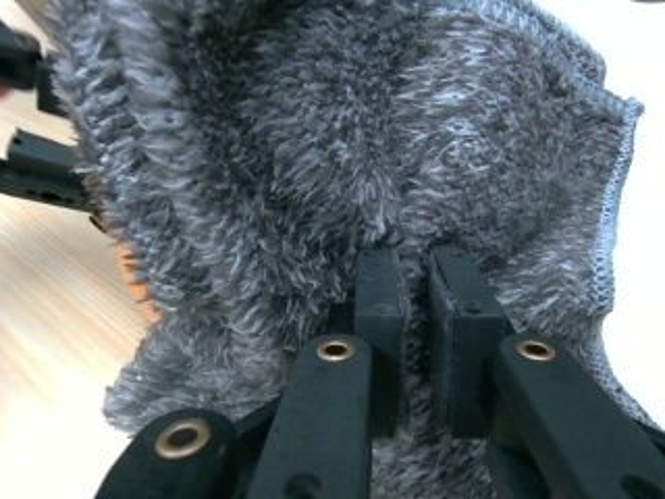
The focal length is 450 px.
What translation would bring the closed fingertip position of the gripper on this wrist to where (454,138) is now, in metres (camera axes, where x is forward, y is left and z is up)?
(0.002, -0.012, 0.035)

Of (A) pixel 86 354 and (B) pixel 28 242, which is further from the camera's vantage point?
(B) pixel 28 242

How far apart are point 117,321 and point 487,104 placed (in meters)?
0.19

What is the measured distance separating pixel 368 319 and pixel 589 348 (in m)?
0.08

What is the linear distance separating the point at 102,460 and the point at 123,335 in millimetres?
54

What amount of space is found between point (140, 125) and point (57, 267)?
202 mm

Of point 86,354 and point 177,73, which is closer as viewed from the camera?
point 177,73

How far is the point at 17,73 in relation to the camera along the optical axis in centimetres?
17.6

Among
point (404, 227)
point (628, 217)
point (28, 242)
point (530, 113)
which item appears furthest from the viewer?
point (28, 242)

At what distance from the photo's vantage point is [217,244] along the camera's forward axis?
0.09 m

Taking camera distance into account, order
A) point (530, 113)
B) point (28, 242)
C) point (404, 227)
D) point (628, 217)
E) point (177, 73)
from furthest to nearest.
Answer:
point (28, 242) > point (628, 217) > point (530, 113) > point (404, 227) > point (177, 73)

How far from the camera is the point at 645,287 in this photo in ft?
0.60

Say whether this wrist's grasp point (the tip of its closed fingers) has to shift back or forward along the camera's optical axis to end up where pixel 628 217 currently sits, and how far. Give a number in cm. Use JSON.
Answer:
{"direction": "forward", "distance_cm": 9.1}

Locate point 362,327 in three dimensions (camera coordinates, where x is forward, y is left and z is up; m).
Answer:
(0.076, -0.005, -0.013)

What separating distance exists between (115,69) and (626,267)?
20.2 centimetres

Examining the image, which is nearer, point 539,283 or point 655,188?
point 539,283

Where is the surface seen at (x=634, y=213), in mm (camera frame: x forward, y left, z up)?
(202, -144, 17)

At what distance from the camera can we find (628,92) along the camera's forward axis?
0.803ft

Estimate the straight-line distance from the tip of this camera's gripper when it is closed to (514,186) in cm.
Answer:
4.4

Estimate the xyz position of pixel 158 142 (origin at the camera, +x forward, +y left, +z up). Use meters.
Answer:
(0.085, 0.031, 0.019)

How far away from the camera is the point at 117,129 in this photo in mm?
86

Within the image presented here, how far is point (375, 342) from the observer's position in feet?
0.25

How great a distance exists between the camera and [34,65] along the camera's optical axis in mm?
174

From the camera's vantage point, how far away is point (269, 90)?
97 millimetres

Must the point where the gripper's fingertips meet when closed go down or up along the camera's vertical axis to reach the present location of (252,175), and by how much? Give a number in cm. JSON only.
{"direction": "up", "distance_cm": 2.2}

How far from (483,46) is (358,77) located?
3.7cm

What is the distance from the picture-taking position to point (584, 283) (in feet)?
0.39
